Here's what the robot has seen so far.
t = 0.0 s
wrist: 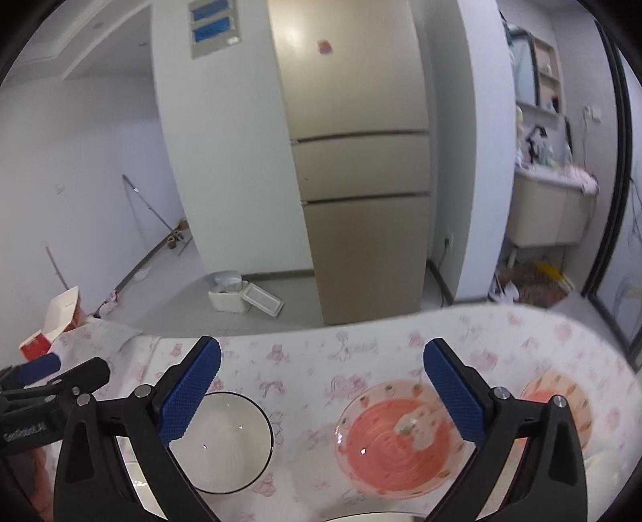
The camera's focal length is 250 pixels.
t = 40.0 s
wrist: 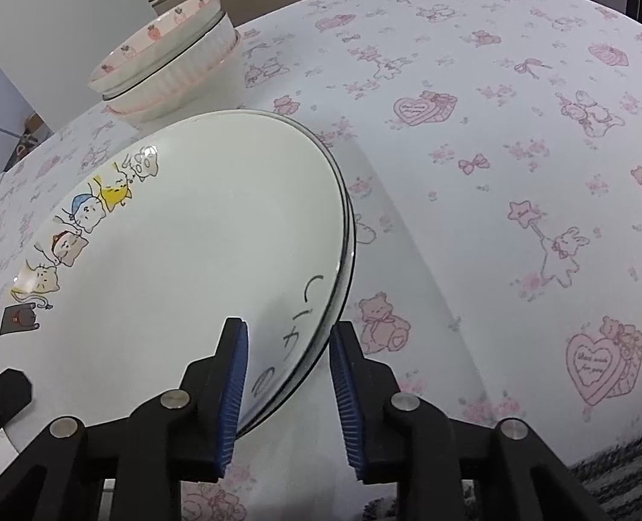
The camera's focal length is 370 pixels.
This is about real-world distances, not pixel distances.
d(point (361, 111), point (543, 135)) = 12.7 cm.
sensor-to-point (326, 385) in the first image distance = 29.2 cm.
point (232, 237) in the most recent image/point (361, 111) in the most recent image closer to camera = Point (232, 237) in the most recent image.
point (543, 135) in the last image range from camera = 19.3 cm.
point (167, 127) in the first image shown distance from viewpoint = 118.5 cm.
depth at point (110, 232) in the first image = 186.0 cm.
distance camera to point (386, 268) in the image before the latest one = 109.6 cm.
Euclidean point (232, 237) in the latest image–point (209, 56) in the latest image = 13.0 cm.
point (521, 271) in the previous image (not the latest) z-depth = 146.8 cm.
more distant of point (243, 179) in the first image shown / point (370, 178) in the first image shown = Point (243, 179) in the first image shown.
